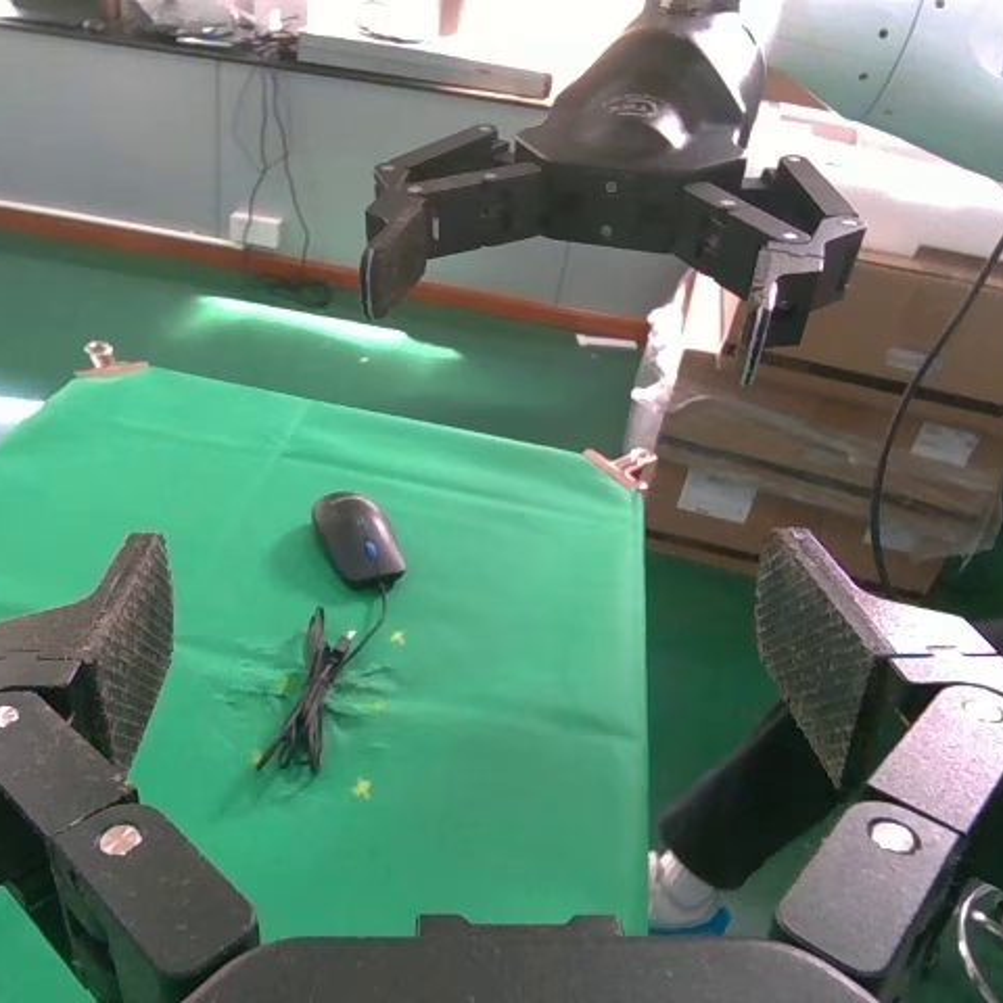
How far should the jaws open to grab the black mouse at x=354, y=527?
A) 26 mm B) 56 mm
Answer:
B
Tell me how far into the scene the black mouse at x=354, y=527 sits, measured from the camera.
A) 1323 mm B) 739 mm C) 413 mm
Answer:
B
